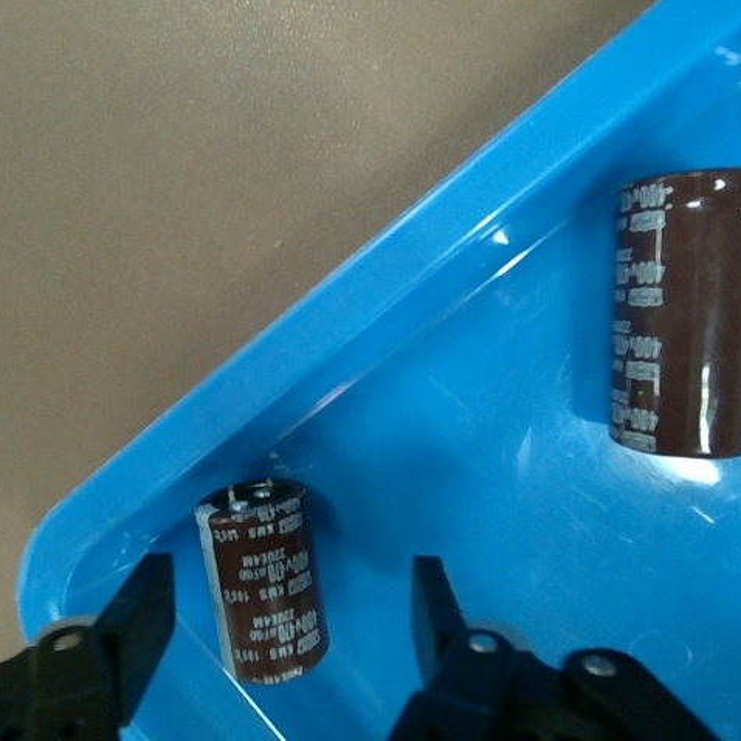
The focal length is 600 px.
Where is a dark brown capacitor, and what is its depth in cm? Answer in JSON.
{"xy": [690, 251], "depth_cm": 12.6}
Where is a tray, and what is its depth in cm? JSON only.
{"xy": [433, 388], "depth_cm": 16.2}
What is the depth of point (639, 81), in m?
0.116
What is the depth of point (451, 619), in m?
0.126
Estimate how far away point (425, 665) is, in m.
0.135
